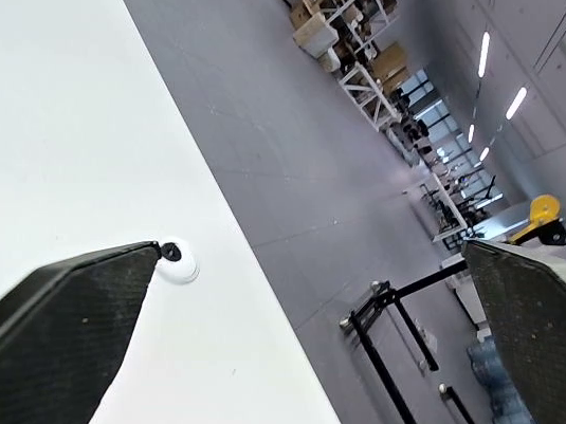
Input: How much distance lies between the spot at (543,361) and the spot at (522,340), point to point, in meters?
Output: About 0.006 m apart.
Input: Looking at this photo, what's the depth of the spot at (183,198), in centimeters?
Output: Depth: 43.8 cm.
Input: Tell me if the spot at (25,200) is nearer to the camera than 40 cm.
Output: yes
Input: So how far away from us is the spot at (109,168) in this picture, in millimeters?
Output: The spot at (109,168) sits about 376 mm away.
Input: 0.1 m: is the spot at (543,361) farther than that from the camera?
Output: no
